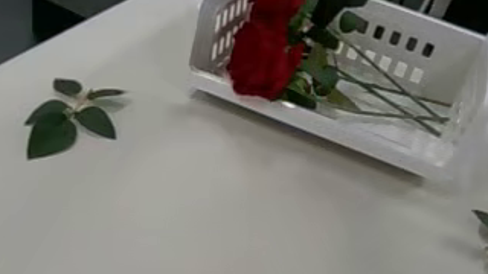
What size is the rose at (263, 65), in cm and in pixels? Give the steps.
True size ≈ 9.0 cm
Opposite edges: (256, 95), (274, 25)
Size in the image = √((274 − 256)² + (95 − 25)²) = 72 px
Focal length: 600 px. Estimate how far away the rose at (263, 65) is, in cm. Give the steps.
Depth = focal length × true size / size in the image = 600 × 9.0 / 72 = 75.0 cm
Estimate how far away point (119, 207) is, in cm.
56.9
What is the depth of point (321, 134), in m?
0.71
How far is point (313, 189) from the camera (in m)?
0.66
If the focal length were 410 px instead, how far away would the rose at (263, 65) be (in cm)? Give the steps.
Depth = focal length × true size / size in the image = 410 × 9.0 / 72 = 51.2 cm
